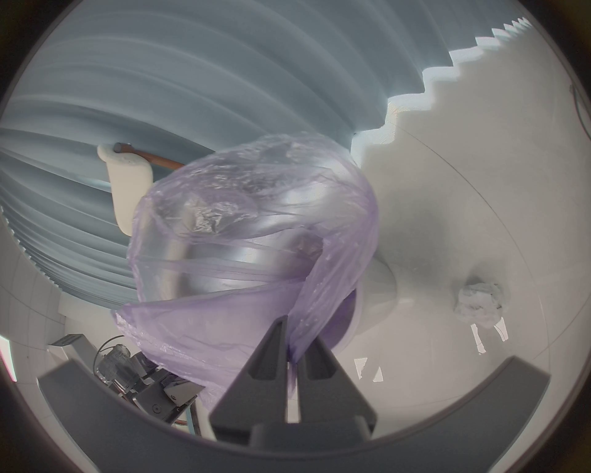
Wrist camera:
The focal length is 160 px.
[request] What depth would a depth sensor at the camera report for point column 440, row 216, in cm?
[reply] Around 28.7 cm.
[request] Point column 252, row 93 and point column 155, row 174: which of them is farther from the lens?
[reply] Point column 155, row 174.
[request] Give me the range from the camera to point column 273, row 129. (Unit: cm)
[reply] Around 45.6 cm.
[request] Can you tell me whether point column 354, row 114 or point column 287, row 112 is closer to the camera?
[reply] Point column 287, row 112.
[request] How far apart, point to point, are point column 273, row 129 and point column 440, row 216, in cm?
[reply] Around 53.1 cm.
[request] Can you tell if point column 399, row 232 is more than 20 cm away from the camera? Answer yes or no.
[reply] Yes.
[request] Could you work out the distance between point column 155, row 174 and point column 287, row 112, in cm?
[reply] Around 56.6 cm.
